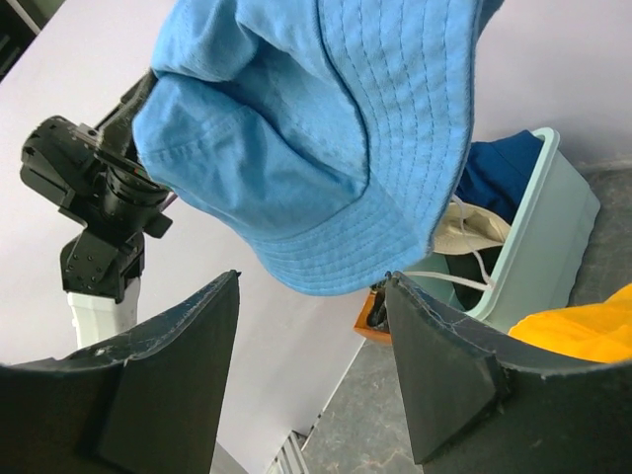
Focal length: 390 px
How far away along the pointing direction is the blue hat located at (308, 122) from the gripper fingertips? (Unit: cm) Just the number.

11.8

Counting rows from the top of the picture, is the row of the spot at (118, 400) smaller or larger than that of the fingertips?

larger

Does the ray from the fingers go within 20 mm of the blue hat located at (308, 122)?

yep

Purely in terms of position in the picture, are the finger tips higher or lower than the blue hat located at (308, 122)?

lower

